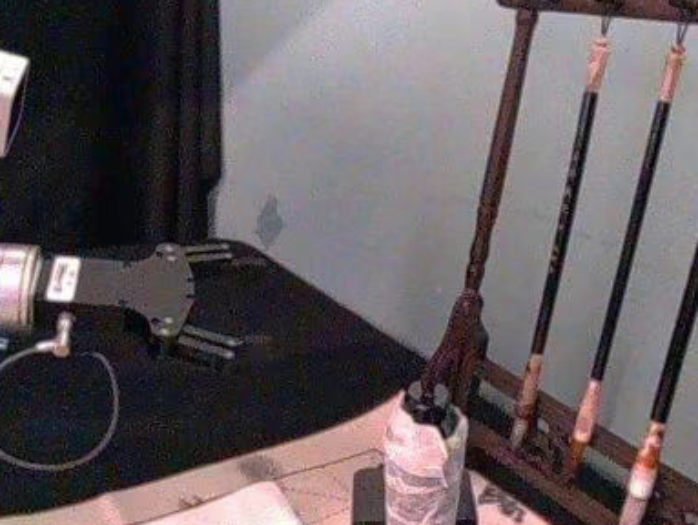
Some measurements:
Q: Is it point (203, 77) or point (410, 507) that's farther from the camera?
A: point (203, 77)
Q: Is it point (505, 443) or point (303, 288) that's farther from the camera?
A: point (303, 288)
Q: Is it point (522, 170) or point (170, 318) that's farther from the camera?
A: point (522, 170)
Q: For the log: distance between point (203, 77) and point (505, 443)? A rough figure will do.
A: 0.76 m
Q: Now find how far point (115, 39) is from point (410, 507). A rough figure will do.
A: 1.00 m
